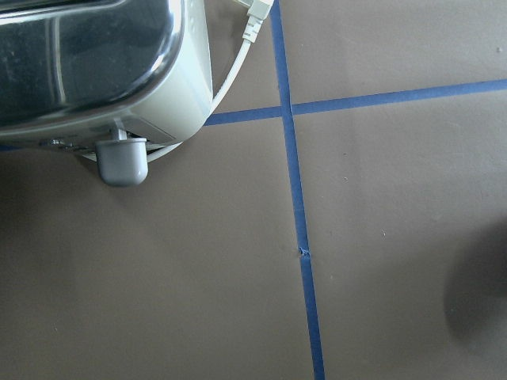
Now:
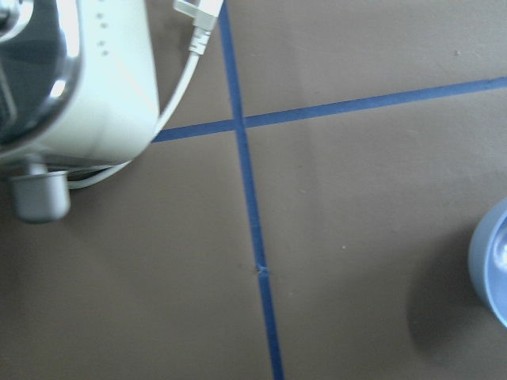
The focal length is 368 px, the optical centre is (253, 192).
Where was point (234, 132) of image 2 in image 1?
[281, 119]
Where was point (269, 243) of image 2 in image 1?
[312, 227]
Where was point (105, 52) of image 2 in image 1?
[192, 27]
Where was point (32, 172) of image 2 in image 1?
[119, 138]
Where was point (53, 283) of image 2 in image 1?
[102, 259]
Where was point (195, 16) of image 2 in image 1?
[250, 4]
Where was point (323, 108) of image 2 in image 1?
[368, 98]
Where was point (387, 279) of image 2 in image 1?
[426, 266]
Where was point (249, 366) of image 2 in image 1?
[288, 348]
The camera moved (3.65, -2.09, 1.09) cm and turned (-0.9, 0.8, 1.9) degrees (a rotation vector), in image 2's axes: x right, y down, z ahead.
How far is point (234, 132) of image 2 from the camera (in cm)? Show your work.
Same point in image 1: (281, 119)
Lens distortion: small
With the camera's turn undone = (281, 119) rotated by (0.9, -0.8, -1.9) degrees = (273, 112)
Parallax in x = 273 - 234 = 39 px
Pixels from centre = 273 - 253 = 20 px
Depth = (focal length × move right - pixels from centre × move ahead) / parallax = (368 × 3.65 - 20 × 1.09) / 39 = (1343.2 - 21.8) / 39 = 1321.4 / 39 = 33.9 cm
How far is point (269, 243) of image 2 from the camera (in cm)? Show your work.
Same point in image 1: (312, 227)
Lens distortion: small
With the camera's turn undone = (312, 227) rotated by (0.9, -0.8, -1.9) degrees = (308, 219)
Parallax in x = 308 - 269 = 39 px
Pixels from centre = 308 - 253 = 55 px
Depth = (focal length × move right - pixels from centre × move ahead) / parallax = (368 × 3.65 - 55 × 1.09) / 39 = (1343.2 - 59.95) / 39 = 1283.25 / 39 = 32.9 cm
